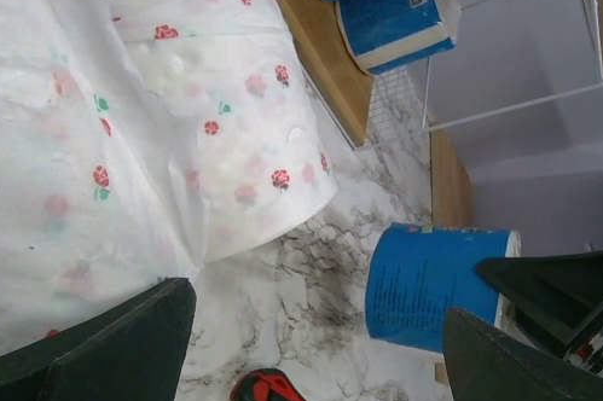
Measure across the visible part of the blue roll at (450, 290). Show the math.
Physical size ≈ 10.0 cm
Endpoints: (367, 284), (500, 294)
Size in pixels = √((500 − 367)² + (294 − 284)²) = 133 px
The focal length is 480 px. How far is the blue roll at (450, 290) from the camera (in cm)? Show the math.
Distance = focal length × physical size ÷ size in pixels = 480 × 10.0 ÷ 133 = 36.1 cm
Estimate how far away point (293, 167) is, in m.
0.221
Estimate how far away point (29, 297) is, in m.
0.099
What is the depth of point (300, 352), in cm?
38.8
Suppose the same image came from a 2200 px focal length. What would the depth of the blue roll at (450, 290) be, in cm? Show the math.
Distance = focal length × physical size ÷ size in pixels = 2200 × 10.0 ÷ 133 = 165.4 cm
